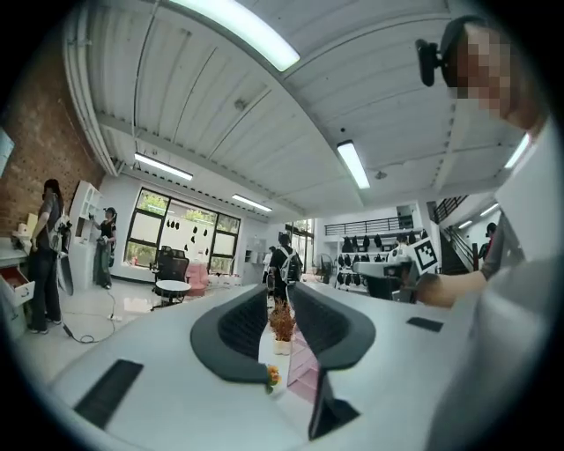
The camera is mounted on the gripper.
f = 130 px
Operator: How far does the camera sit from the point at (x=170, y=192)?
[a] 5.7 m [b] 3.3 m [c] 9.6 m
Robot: [b]
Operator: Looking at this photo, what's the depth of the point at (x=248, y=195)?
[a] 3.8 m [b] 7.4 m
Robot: [a]
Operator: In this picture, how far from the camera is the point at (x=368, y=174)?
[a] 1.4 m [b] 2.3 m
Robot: [b]
